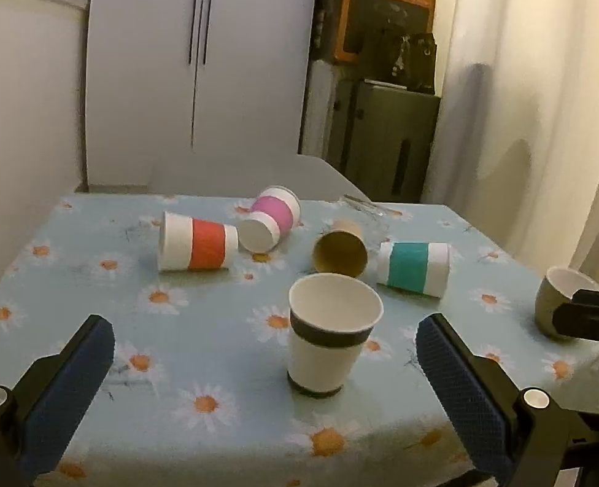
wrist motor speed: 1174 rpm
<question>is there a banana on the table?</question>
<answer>no, there's no banana on the table.</answer>
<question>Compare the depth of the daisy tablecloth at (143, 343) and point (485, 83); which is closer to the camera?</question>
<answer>Going with the daisy tablecloth at (143, 343).</answer>
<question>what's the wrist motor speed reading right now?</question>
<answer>the wrist motor speed is 1174 rpm.</answer>
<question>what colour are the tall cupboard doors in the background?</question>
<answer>white or pale grey</answer>
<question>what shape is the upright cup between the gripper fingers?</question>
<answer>it's a round cup that gets narrower towards the bottom.</answer>
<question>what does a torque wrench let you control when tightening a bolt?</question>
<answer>it lets you control how much turning force you put on the bolt.</answer>
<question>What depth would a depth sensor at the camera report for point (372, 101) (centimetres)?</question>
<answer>It's 122.7 centimeters away.</answer>
